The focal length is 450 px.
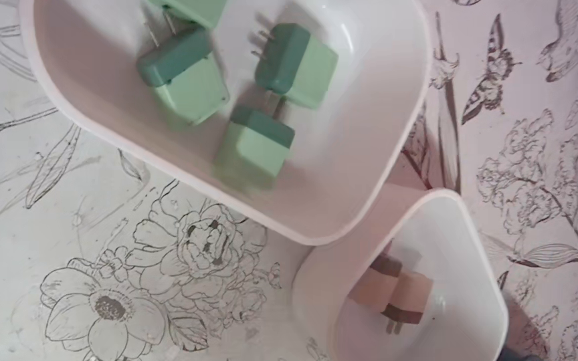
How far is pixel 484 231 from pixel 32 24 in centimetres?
50.8

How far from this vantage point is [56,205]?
0.26 m

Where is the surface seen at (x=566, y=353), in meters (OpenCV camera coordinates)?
(0.439, 0.266, 0.790)

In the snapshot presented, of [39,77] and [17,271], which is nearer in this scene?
[39,77]

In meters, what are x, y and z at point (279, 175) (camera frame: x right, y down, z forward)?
(-0.011, -0.003, 0.352)

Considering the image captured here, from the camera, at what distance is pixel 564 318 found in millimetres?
750

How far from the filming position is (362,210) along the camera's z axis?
0.32 meters

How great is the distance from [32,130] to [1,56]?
0.04 m

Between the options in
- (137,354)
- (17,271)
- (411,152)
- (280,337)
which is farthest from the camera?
(411,152)

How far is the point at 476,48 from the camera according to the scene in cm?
46.4

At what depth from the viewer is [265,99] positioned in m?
0.32

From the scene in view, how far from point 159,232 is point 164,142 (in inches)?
2.55

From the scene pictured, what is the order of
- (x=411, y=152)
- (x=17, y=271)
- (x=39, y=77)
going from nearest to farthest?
(x=39, y=77) → (x=17, y=271) → (x=411, y=152)

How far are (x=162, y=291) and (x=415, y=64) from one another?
23.2cm

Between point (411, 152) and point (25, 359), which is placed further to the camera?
point (411, 152)

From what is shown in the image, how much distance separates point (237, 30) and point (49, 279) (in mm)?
195

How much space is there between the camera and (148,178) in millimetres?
291

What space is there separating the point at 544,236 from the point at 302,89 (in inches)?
18.79

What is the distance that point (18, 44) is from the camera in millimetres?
230

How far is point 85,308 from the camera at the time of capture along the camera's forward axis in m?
0.28

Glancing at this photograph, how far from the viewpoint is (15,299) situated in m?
0.25

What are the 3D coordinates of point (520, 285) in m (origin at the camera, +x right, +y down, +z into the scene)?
(0.294, 0.132, 0.635)

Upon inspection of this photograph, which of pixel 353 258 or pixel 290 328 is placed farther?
pixel 290 328
